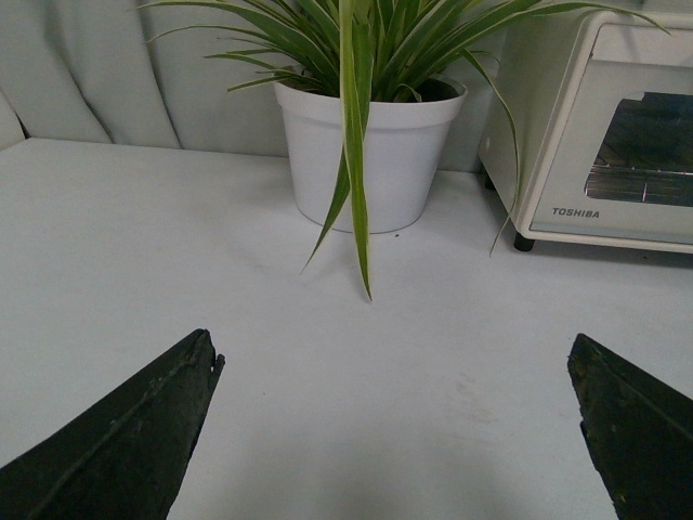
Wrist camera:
Operator: Estimate how far from the lens pixel (486, 317) is.
Robot: 33.0 cm
Operator: Estimate how far from the lens pixel (147, 481) is.
Robot: 7.4 cm
Operator: How far apart, point to point, are pixel (502, 255) and pixel (331, 302)?
Robot: 17.8 cm
Operator: Report the depth value at pixel (376, 235).
Robot: 42.2 cm
Operator: Is it more than 30 cm from the camera to pixel (502, 255)? Return a boolean.
Robot: True
Operator: Camera distance of pixel (678, 234)?
Robot: 36.6 cm
Operator: Where along the depth axis is pixel (331, 302), counting from the camera?
Robot: 33.3 cm
